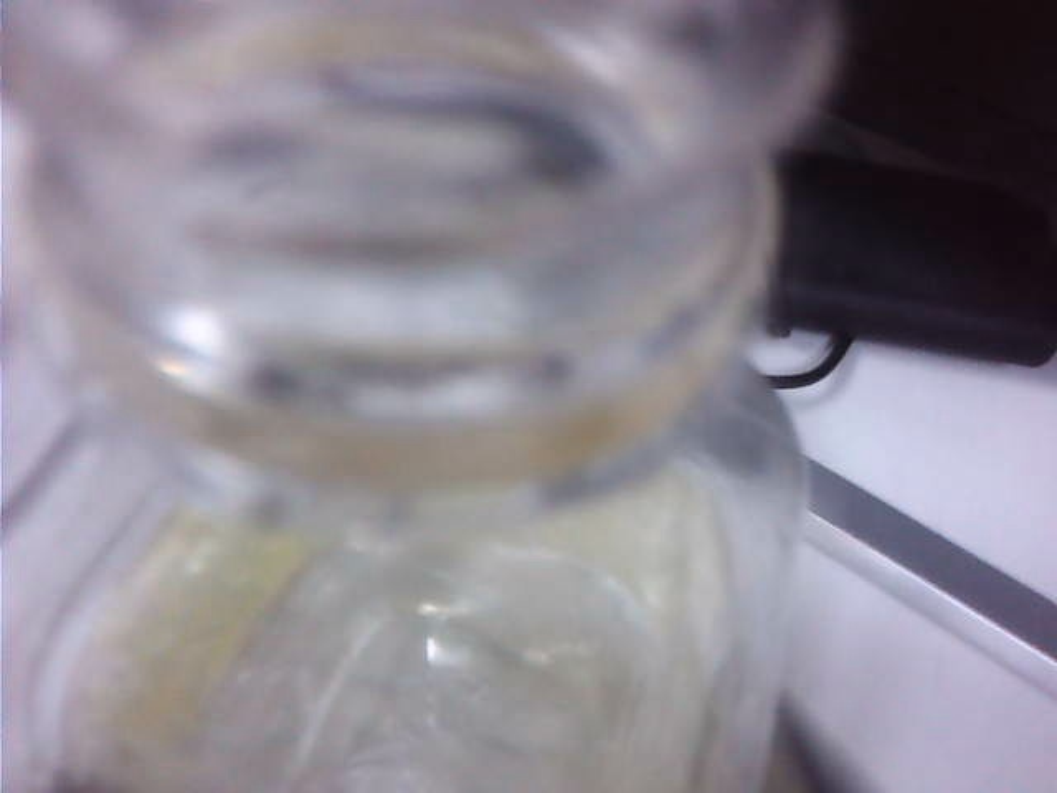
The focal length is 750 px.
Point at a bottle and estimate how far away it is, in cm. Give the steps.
Pixel: (428, 398)
Endpoints: (14, 396), (772, 396)
Size in the image = 772 - 14 = 758 px
True size: about 21.9 cm
Distance from the camera = focal length * true size / size in the image = 750 * 21.9 / 758 = 21.7 cm
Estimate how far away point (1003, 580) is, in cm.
20.2
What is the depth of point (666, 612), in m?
0.19
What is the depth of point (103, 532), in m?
0.20
